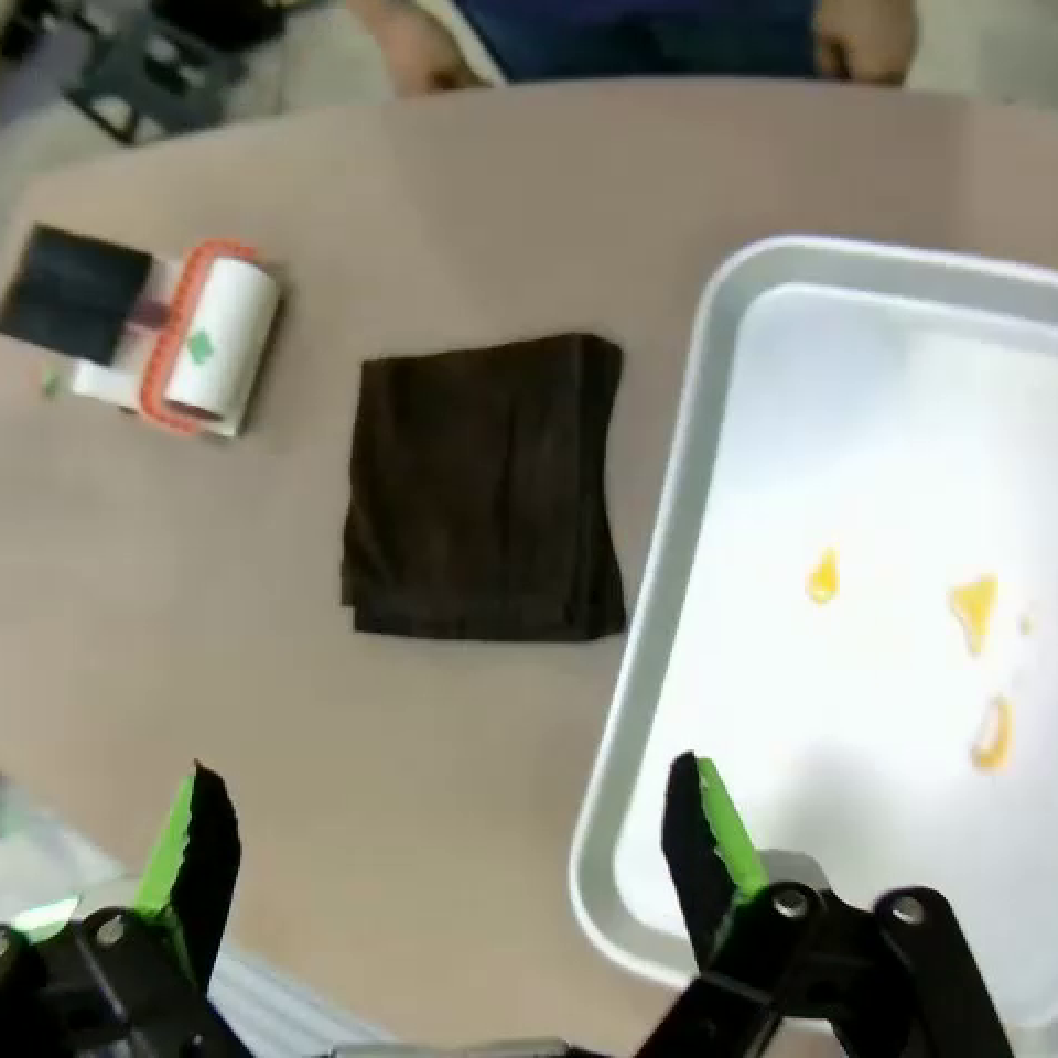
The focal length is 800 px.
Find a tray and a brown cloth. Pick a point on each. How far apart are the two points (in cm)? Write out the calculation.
Tray: pixel (898, 408), depth ≈ 33.1 cm
Brown cloth: pixel (477, 538), depth ≈ 42.3 cm
Gap in the image plane ≈ 20.6 cm
Depth gap = 42.3 - 33.1 = 9.2 cm
Distance = √(gap in the image plane² + depth gap²) = √(20.6² + 9.2²) = 22.6 cm
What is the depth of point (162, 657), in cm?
54.7
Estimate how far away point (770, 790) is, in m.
0.337
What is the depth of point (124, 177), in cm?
67.6
